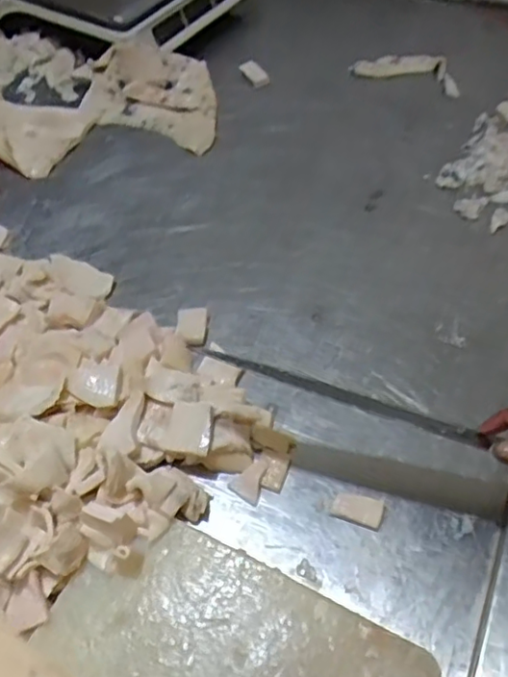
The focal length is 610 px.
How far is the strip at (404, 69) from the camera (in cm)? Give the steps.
Endpoints: (349, 68), (459, 93)
True size ≈ 17.3 cm
Size in pixels = √((459 - 349)² + (93 - 68)²) = 113 px
Depth = focal length · true size / size in pixels = 610 · 17.3 / 113 = 93.4 cm
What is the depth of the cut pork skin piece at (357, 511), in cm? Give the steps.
Endpoints: (331, 503), (383, 516)
True size ≈ 5.0 cm
Size in pixels = √((383 - 331)² + (516 - 503)²) = 54 px
Depth = focal length · true size / size in pixels = 610 · 5.0 / 54 = 56.5 cm
